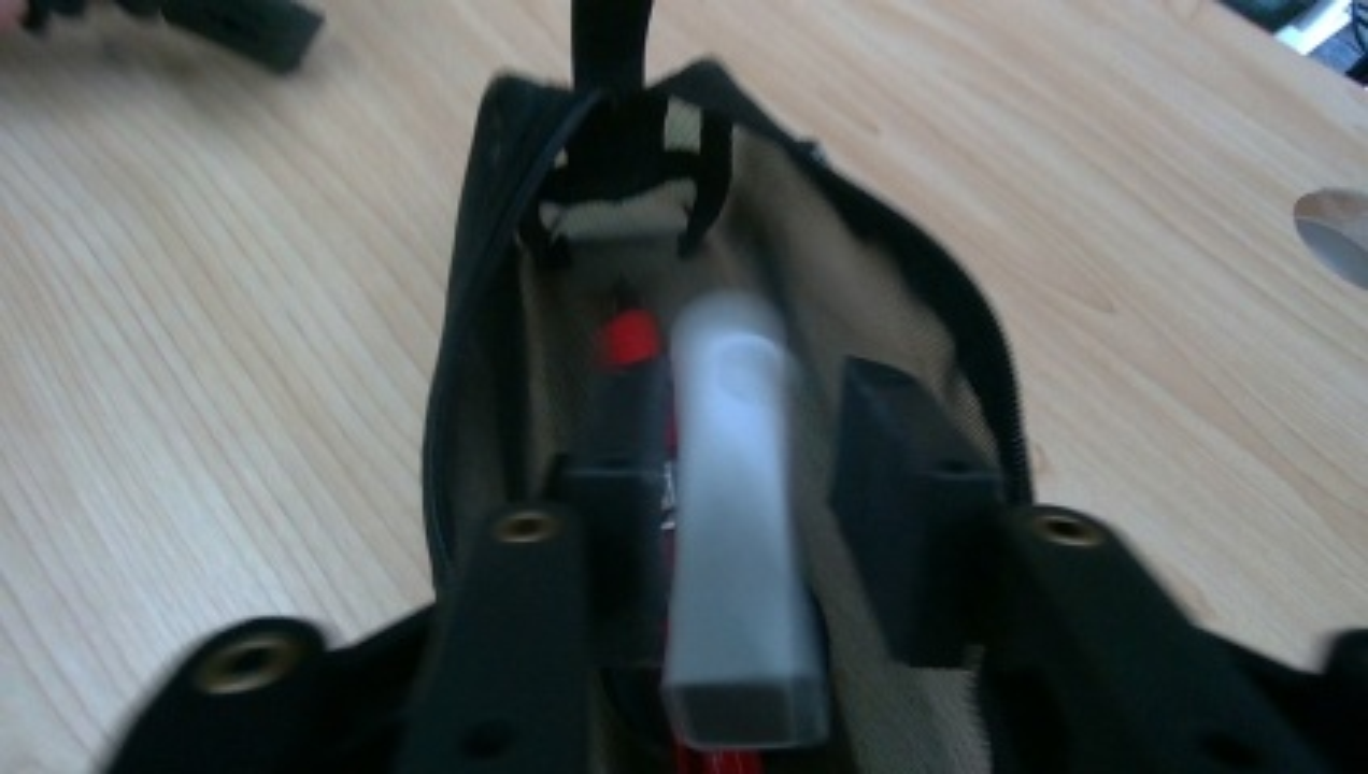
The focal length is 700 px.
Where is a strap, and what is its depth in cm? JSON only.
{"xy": [611, 72], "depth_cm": 16.8}
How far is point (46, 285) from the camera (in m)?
0.19
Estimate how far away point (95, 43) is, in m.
0.24
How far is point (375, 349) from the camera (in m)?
0.19
